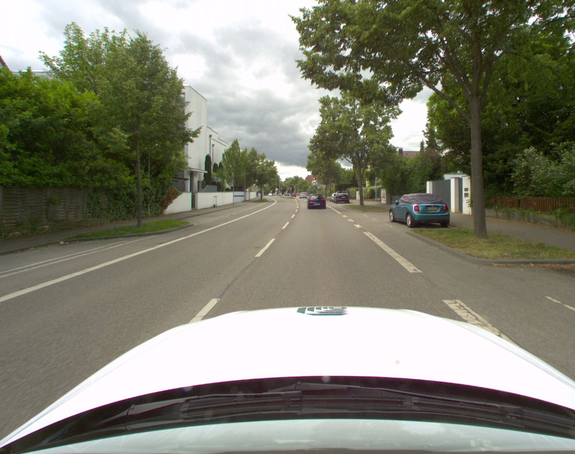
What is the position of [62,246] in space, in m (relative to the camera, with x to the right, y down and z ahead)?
(-7.09, 0.54, 10.64)

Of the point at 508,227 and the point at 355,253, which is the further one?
the point at 508,227

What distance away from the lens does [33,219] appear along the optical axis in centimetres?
1241

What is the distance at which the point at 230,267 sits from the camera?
6.65 m

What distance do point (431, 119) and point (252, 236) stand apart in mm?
11414

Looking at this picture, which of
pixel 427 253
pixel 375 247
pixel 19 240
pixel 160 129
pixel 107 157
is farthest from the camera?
pixel 107 157

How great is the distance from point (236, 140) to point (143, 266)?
1887 inches

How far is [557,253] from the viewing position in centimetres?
623

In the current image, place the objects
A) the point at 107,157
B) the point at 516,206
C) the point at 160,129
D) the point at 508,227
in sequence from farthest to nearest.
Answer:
1. the point at 107,157
2. the point at 160,129
3. the point at 516,206
4. the point at 508,227

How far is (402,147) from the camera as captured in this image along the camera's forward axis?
58.5 meters

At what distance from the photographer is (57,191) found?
43.6 ft

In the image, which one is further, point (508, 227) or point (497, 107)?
point (508, 227)

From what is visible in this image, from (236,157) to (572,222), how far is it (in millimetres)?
47026

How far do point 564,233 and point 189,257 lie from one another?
36.1 ft

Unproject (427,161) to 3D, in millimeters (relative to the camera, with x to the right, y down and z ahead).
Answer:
(10922, -4979, 22246)

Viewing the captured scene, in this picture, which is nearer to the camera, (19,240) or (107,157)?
(19,240)

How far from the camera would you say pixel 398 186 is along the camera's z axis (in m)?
27.9

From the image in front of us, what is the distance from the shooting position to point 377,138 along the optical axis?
77.6 ft

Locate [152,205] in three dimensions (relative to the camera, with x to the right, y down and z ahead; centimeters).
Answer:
(-838, -144, 2016)

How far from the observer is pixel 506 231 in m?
9.64

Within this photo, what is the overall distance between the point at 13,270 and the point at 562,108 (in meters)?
21.1

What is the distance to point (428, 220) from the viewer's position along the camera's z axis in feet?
39.5

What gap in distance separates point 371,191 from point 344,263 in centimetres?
3477
